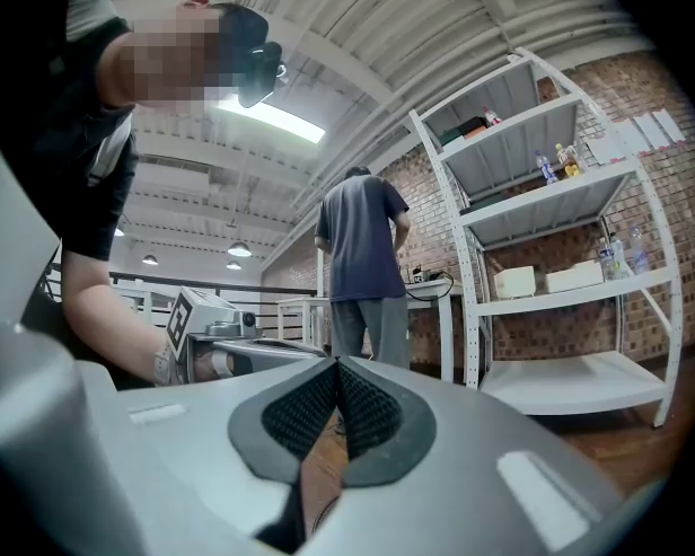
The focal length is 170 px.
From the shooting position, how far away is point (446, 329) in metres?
0.78

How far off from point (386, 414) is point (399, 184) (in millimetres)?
2114

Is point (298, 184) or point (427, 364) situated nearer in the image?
point (427, 364)

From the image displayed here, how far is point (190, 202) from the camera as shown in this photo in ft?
8.83

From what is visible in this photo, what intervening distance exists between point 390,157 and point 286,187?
6.491 ft

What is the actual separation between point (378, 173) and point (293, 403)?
246.1cm

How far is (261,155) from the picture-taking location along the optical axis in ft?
6.86

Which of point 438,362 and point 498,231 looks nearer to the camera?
point 498,231

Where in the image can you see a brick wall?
[557,328]

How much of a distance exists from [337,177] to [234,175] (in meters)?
1.85

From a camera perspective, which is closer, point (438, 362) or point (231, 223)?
point (438, 362)

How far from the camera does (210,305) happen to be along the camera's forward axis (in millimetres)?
156

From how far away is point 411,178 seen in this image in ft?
5.39

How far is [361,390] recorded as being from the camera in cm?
8.4

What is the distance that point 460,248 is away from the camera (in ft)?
2.33

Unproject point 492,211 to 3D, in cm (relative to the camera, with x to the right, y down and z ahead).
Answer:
(63.9, -28.9, 59.0)

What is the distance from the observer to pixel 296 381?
0.07 meters

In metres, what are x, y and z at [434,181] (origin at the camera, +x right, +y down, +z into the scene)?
(0.866, -0.950, 1.438)
